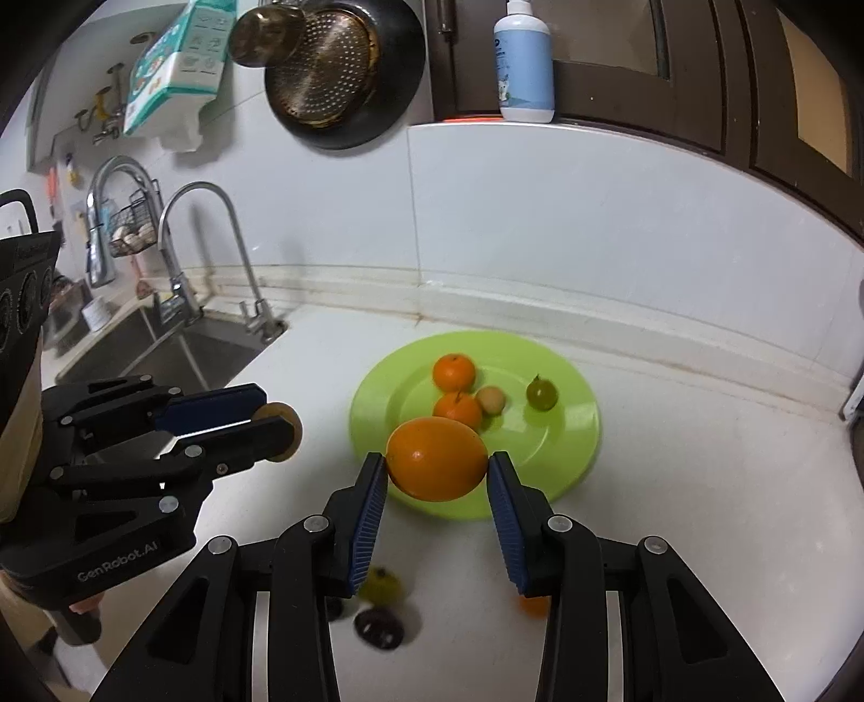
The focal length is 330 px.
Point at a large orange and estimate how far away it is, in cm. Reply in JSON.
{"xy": [436, 459], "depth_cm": 11.0}
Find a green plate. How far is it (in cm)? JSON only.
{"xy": [550, 447], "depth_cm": 25.7}
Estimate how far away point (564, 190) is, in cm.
28.5
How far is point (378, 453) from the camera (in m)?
0.115
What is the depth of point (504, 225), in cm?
33.7
